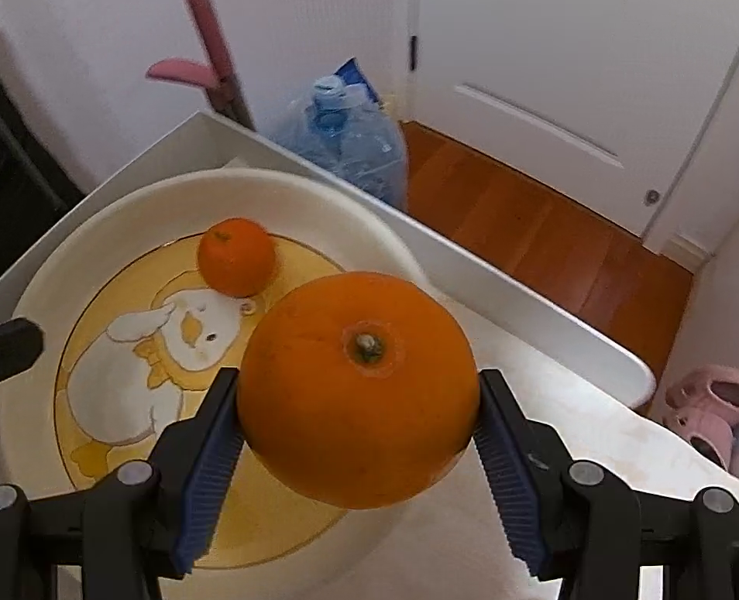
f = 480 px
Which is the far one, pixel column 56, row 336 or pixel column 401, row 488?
Pixel column 56, row 336
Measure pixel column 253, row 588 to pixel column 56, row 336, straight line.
0.149m
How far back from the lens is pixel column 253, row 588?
0.138m
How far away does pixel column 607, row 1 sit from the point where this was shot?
0.714m
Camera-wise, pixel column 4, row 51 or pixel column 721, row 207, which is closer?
Pixel column 4, row 51
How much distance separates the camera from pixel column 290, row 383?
0.093m
